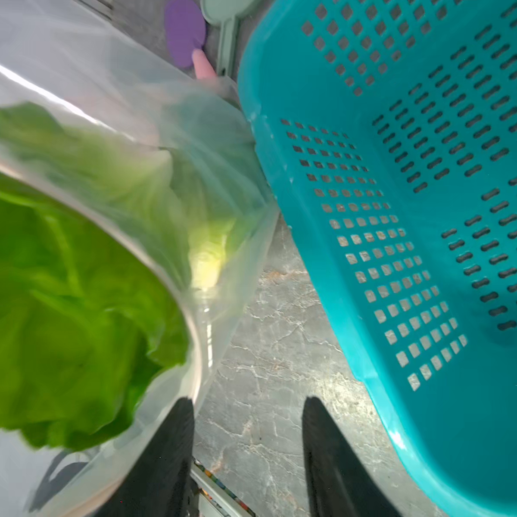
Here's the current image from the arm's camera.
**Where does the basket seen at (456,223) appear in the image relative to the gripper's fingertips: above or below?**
above

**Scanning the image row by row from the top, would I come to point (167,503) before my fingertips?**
no

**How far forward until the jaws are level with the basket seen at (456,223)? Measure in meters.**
0.125 meters

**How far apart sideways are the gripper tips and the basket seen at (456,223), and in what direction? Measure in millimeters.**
right by 144 millimeters

